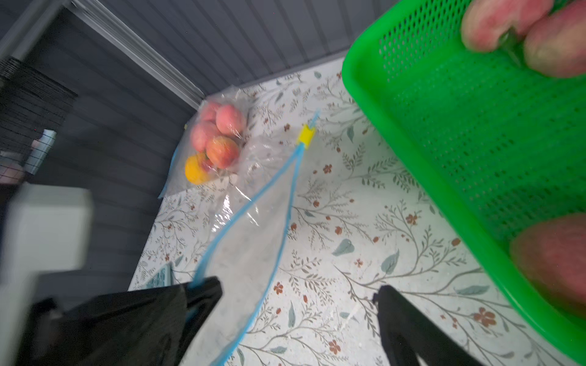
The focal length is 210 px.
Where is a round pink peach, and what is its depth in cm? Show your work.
Position in the image: (230, 121)
Edges: (229, 135), (232, 105)
Size in pixels = √((232 − 229)² + (135 − 105)²) = 30 px
Real size ≈ 6.6 cm
Depth = focal length × real size ÷ size in pixels = 210 × 6.6 ÷ 30 = 46.2 cm
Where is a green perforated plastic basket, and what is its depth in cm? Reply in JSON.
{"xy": [483, 126], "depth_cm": 25.5}
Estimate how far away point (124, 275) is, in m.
0.586
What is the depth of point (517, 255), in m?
0.177
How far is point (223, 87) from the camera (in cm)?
66.9
